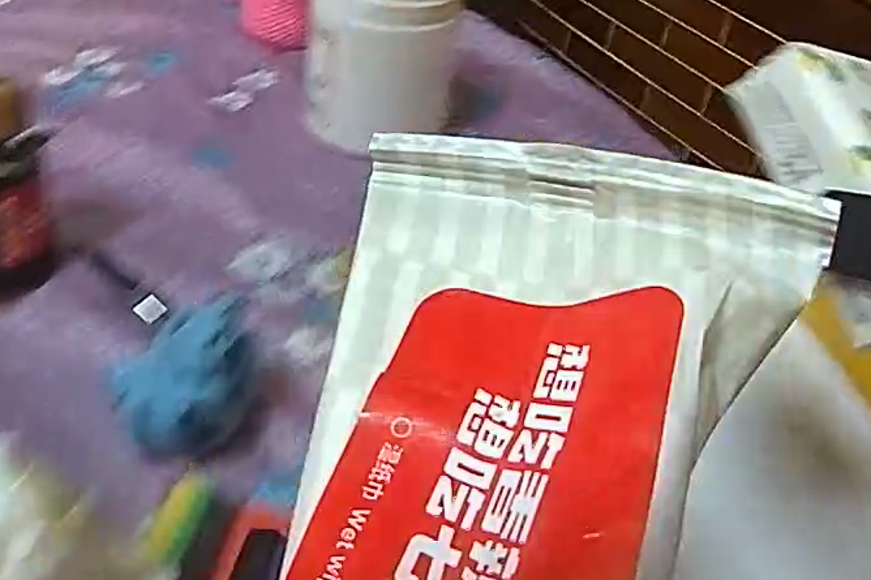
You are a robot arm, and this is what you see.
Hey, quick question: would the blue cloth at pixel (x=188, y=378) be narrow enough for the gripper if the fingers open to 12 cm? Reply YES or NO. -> YES
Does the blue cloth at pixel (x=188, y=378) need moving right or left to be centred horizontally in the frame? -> right
